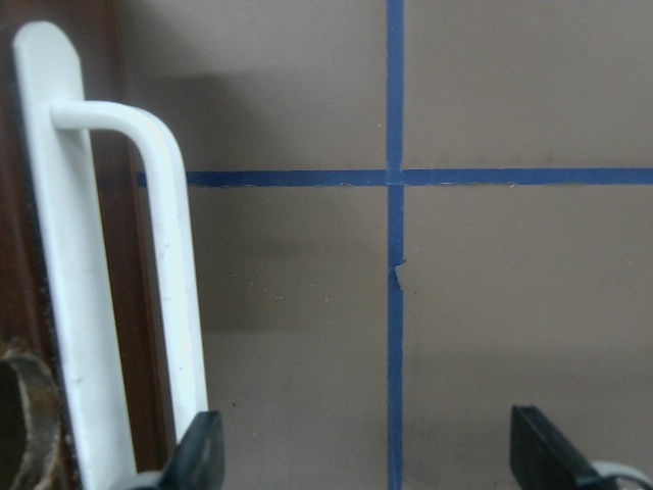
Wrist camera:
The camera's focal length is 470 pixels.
**Estimate, in the real 3D scene, the distance from the point at 526,293 to the point at 519,153. Use centimetres. Roughly is fine. Digits only.**
9

**The point at 586,69 from the point at 306,258, distance, in centimetres? Roughly is fine. Digits only.**
20

**What is the depth value of the point at 526,293, in centimetres? Roughly is fine. Digits only.**
30

**So how far away from us is the point at 306,258 in this picture, in centimetres? Roughly is fine. Digits only.**
30

